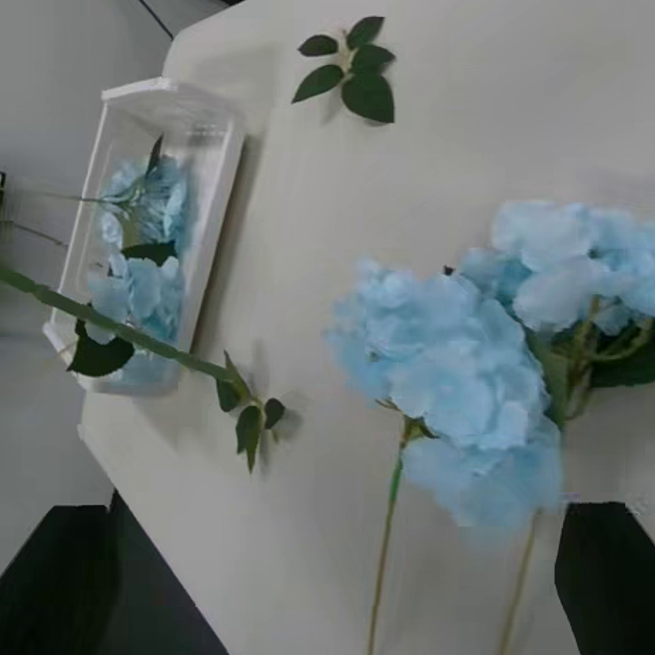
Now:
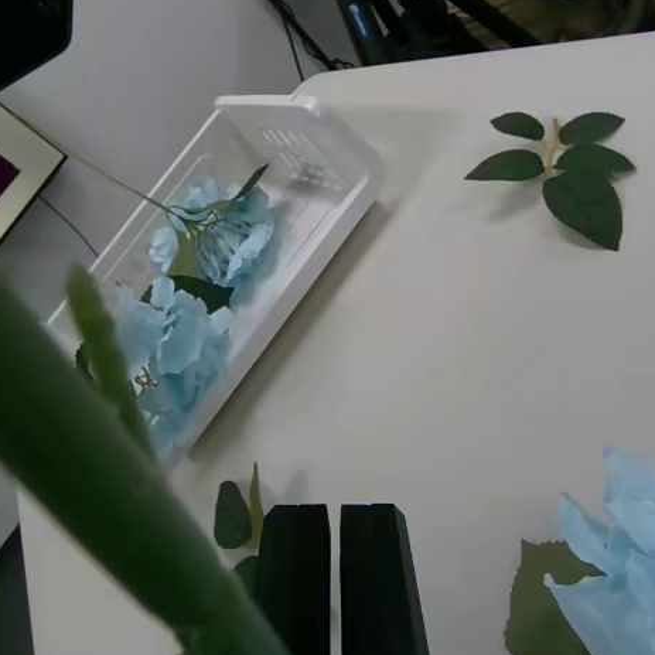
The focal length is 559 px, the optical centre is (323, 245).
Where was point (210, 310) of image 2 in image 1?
[159, 263]
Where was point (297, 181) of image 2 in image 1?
[193, 137]
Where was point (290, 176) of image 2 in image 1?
[186, 134]
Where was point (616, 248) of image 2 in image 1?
[392, 120]
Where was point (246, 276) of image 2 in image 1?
[181, 227]
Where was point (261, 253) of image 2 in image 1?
[183, 206]
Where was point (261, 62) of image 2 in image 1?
[141, 13]
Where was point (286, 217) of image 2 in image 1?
[194, 169]
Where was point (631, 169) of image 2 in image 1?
[392, 58]
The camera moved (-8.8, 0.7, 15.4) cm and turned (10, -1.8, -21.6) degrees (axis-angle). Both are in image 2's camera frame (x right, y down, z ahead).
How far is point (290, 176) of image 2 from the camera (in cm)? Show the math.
Same point in image 1: (186, 134)
Lens distortion: small
Without the rotation = (186, 134) rotated by (-10, 1.8, 21.6) degrees = (238, 193)
Parallax in x = 238 - 290 = -52 px
Pixels from centre = 238 - 323 = -85 px
Depth = (focal length × move right - pixels from centre × move ahead) / parallax = (559 × (-8.8) - (-85) × 15.4) / (-52) = (-4919.2 - (-1309)) / (-52) = -3610.2 / (-52) = 69.4 cm
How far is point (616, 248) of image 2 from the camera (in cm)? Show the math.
Same point in image 1: (392, 120)
Lens distortion: small
Without the rotation = (392, 120) rotated by (-10, 1.8, 21.6) degrees = (431, 254)
Parallax in x = 431 - 616 = -185 px
Pixels from centre = 431 - 323 = 108 px
Depth = (focal length × move right - pixels from centre × move ahead) / parallax = (559 × (-8.8) - 108 × 15.4) / (-185) = (-4919.2 - 1663.2) / (-185) = -6582.4 / (-185) = 35.6 cm
